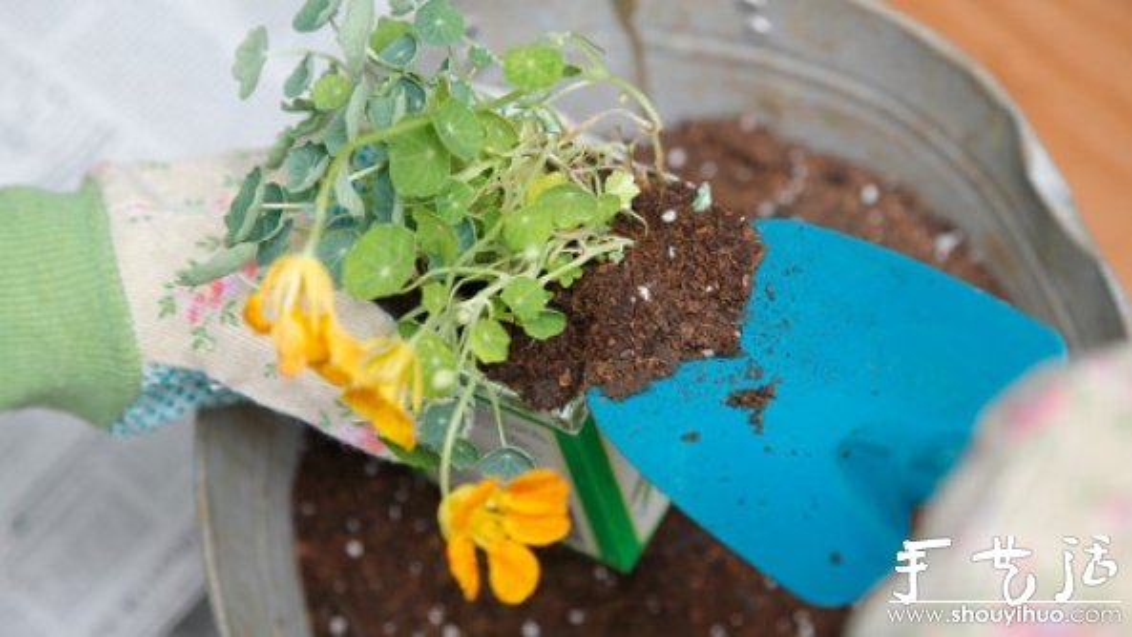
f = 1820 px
What's the camera's distance to the blue plastic trowel at column 829, row 409? Give it in cm. Roughly is fine. Format: JSON

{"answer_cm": 59}

Give an estimate of the distance between the blue plastic trowel at column 829, row 409 and the yellow flower at column 504, row 531. Give it in cm. Roughly is fine. Format: JSON

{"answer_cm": 12}

Which of the two, the point at column 913, row 185 or the point at column 682, row 288, is further from the camera? Format: JSON

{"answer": "point at column 913, row 185"}

Range to the yellow flower at column 504, row 531? Give it in cm. Roughly is fine. Format: JSON

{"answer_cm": 54}

Could you estimate how far the point at column 613, row 266 is from the camera? Give it in cm. Roughly is fine. Format: JSON

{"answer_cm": 60}

Camera distance of the point at column 976, row 349? Give it in cm. Roughly is fine. Format: JSON

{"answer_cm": 57}

